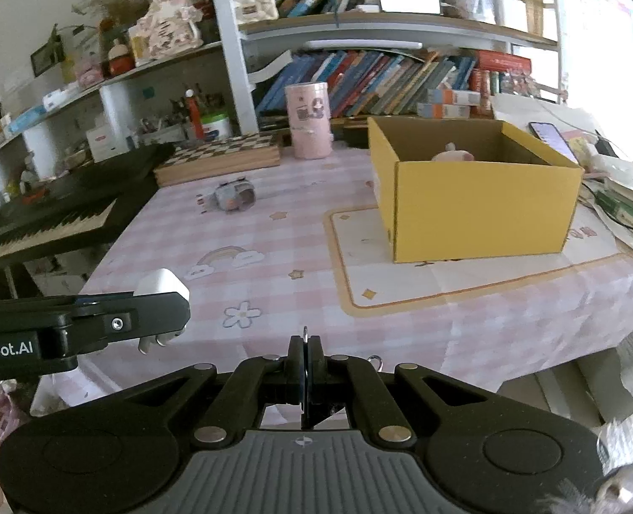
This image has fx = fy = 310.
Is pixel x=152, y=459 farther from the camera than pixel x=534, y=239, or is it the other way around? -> pixel x=534, y=239
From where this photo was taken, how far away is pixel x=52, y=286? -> 1.030 meters
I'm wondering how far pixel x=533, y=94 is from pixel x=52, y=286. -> 1.982 meters
